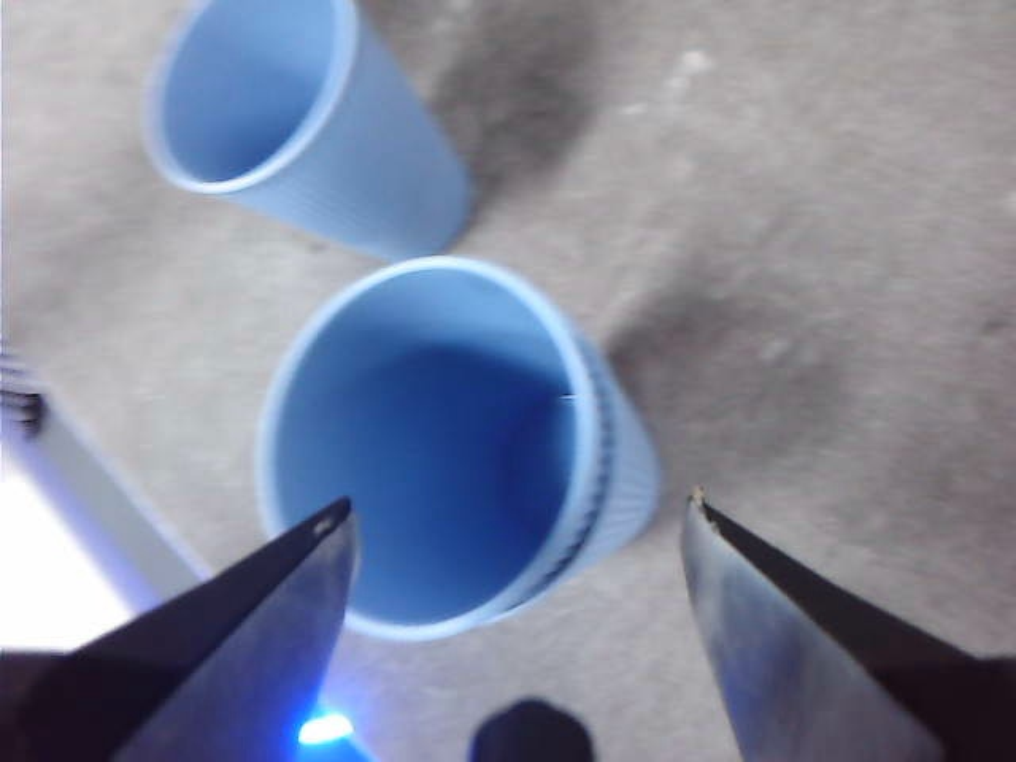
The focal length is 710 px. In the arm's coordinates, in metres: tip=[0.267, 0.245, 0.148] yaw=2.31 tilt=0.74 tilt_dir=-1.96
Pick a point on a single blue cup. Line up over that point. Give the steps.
Single blue cup: at (272, 111)
Going straight down, the gripper lands at: (654, 554)
Gap right in the image: about -0.131 m
Gap up in the image: about 0.165 m
Image right, in the arm's axes = (cos(yaw), sin(yaw)) = (cos(2.31), sin(2.31)) = (-0.674, 0.739)
Image up, in the arm's axes = (-sin(yaw), cos(yaw)) = (-0.739, -0.674)
Move = gap right * image right + gap up * image up = -0.131 * (-0.674, 0.739) + 0.165 * (-0.739, -0.674) = (-0.034, -0.208) m
Target = tip + move = (0.267, 0.245) + (-0.034, -0.208) = (0.233, 0.037) m
Length of the move = sqrt((-0.034)^2 + (-0.208)^2) = 0.211 m
Lined up already (within 0.02 m)? 0.211 >= 0.02, so no
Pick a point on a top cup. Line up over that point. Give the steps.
Top cup: at (357, 151)
Going straight down, the gripper lands at: (654, 554)
Gap right in the image: about -0.077 m
Gap up in the image: about 0.124 m
Image right, in the arm's axes = (cos(yaw), sin(yaw)) = (cos(2.31), sin(2.31)) = (-0.674, 0.739)
Image up, in the arm's axes = (-sin(yaw), cos(yaw)) = (-0.739, -0.674)
Move = gap right * image right + gap up * image up = -0.077 * (-0.674, 0.739) + 0.124 * (-0.739, -0.674) = (-0.040, -0.140) m
Target = tip + move = (0.267, 0.245) + (-0.040, -0.140) = (0.227, 0.105) m
Length of the move = sqrt((-0.040)^2 + (-0.140)^2) = 0.146 m
Lined up already (within 0.02 m)? 0.146 >= 0.02, so no
